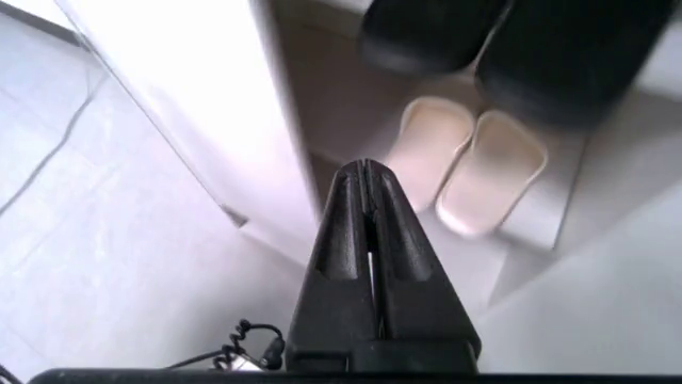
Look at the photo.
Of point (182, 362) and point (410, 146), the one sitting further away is point (182, 362).
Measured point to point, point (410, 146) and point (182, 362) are 63.6cm apart.
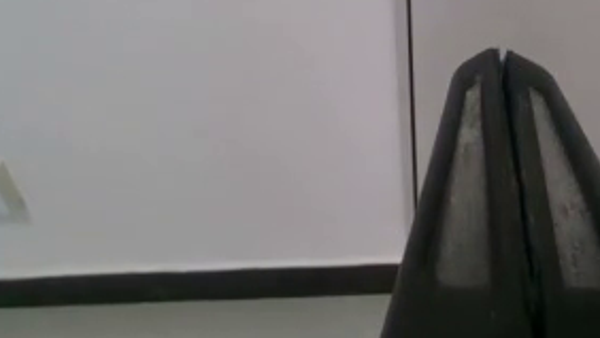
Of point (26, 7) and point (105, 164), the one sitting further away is point (105, 164).
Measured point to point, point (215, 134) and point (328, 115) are 14.2cm apart.
